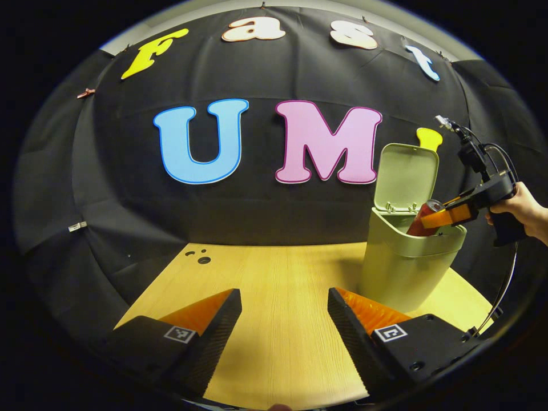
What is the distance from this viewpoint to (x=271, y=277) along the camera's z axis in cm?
53.4

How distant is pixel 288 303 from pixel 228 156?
0.500 meters

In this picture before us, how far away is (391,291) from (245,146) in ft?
1.860

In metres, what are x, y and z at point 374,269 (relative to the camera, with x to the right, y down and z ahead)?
(0.229, 0.166, 0.346)

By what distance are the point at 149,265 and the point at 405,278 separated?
0.876 metres

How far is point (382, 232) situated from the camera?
0.323 m

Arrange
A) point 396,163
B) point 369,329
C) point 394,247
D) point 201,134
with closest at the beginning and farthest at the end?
point 369,329
point 394,247
point 396,163
point 201,134

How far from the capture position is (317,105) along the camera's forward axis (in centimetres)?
45.7

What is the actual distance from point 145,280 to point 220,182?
0.566 m

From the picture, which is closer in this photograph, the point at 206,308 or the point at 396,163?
the point at 206,308

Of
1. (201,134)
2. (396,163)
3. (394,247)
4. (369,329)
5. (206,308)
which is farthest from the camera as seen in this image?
(201,134)

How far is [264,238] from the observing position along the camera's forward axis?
2.199ft

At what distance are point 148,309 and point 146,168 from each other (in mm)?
508

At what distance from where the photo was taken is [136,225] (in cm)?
57.0

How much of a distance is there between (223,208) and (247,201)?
0.290 ft

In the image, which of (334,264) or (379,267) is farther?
(334,264)

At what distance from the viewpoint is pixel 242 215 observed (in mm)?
618

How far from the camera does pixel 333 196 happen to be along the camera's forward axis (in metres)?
0.595

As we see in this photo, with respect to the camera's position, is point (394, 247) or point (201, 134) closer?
point (394, 247)

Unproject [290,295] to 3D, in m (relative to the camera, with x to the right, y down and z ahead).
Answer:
(0.044, 0.285, 0.451)

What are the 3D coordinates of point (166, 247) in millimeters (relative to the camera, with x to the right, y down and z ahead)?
(-447, 192, 641)

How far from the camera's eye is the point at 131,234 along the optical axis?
566 millimetres

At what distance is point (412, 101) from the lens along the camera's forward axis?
42.8 centimetres
